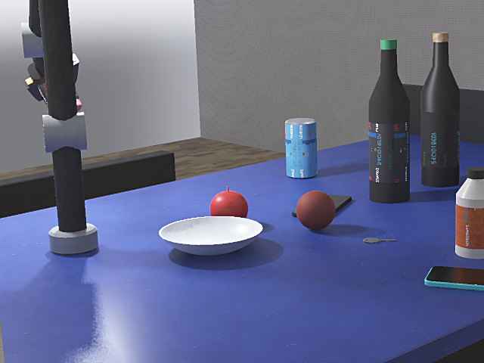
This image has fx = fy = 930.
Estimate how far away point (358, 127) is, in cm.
572.4
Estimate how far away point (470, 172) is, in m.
1.385
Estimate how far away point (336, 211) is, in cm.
168.2
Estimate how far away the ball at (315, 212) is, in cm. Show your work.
Physical size: about 6.5 cm
Opposite edges: (315, 190), (315, 229)
Size in pixels = 229 - 190 = 39 px
Distance = focal length * physical size / size in pixels = 930 * 6.5 / 39 = 155.0 cm
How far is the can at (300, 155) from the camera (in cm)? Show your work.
Physical size: about 12.7 cm
Opposite edges: (300, 118), (301, 178)
Size in pixels = sqrt((301 - 300)^2 + (178 - 118)^2) = 60 px
Distance = focal length * physical size / size in pixels = 930 * 12.7 / 60 = 196.8 cm
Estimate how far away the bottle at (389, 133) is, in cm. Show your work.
Physical size: about 30.2 cm
Opposite edges: (389, 38), (389, 203)
Size in pixels = 203 - 38 = 165 px
Distance = focal length * physical size / size in pixels = 930 * 30.2 / 165 = 170.2 cm
